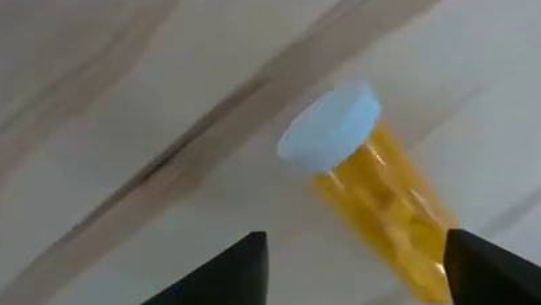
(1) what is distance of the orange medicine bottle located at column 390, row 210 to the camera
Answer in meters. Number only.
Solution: 0.113
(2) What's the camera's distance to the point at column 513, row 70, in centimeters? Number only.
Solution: 11.3
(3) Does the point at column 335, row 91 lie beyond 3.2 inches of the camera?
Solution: yes
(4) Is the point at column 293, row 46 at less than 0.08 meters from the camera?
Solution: no
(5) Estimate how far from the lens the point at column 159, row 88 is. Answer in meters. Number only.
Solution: 0.108
